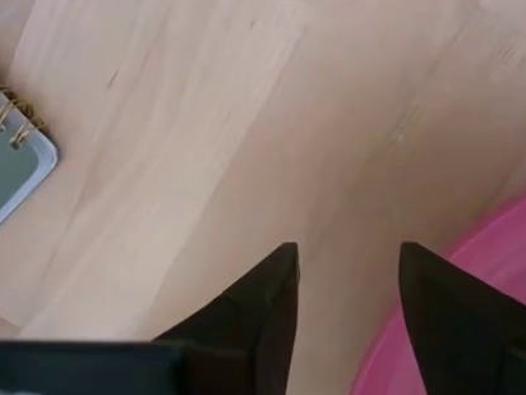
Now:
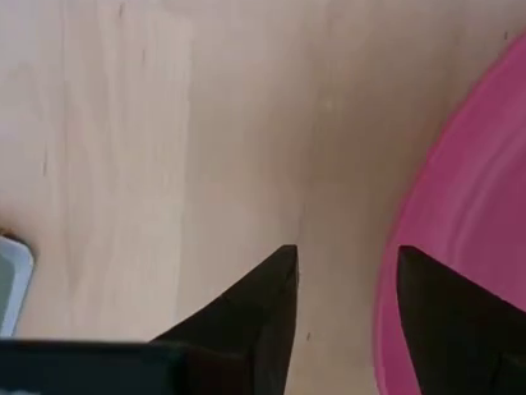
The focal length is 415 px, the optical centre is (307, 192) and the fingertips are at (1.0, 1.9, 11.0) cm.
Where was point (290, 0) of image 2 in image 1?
[408, 30]
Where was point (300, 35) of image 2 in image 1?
[401, 63]
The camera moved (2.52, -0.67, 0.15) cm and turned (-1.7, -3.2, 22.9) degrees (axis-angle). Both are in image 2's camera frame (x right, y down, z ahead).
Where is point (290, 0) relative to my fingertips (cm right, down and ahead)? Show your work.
Same point in image 1: (408, 30)
Lens distortion: small
Without the rotation = (408, 30) rotated by (1.7, 3.2, -22.9) degrees = (358, -18)
Shift in x = 358 − 290 = 68 px
Pixels from centre = 358 − 307 = 51 px
Depth = (focal length × move right − pixels from centre × move ahead) ÷ shift = (415 × 2.52 − 51 × 0.15) ÷ 68 = (1045.8 − 7.65) ÷ 68 = 1038.15 ÷ 68 = 15.3 cm
Right of the camera = (x − centre x) × depth ÷ focal length = (290 − 307) × 15.3 ÷ 415 = -0.6 cm
Down from the camera = (y − centre y) × depth ÷ focal length = (0 − 192) × 15.3 ÷ 415 = -7.1 cm
Offset = (right, down, depth) − fingertips = (-0.6, -7.1, 15.3) − (1.0, 1.9, 11.0) = (-1.6, -9.0, 4.3) cm
Is that point where the fingertips would close? no
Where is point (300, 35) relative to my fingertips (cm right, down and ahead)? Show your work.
Same point in image 1: (401, 63)
Lens distortion: small
Without the rotation = (401, 63) rotated by (1.7, 3.2, -22.9) degrees = (365, 16)
Shift in x = 365 − 300 = 65 px
Pixels from centre = 365 − 307 = 58 px
Depth = (focal length × move right − pixels from centre × move ahead) ÷ shift = (415 × 2.52 − 58 × 0.15) ÷ 65 = (1045.8 − 8.7) ÷ 65 = 1037.1 ÷ 65 = 16.0 cm
Right of the camera = (x − centre x) × depth ÷ focal length = (300 − 307) × 16.0 ÷ 415 = -0.3 cm
Down from the camera = (y − centre y) × depth ÷ focal length = (35 − 192) × 16.0 ÷ 415 = -6.1 cm
Offset = (right, down, depth) − fingertips = (-0.3, -6.1, 16.0) − (1.0, 1.9, 11.0) = (-1.3, -8.0, 5.0) cm
Is that point where the fingertips would close? no
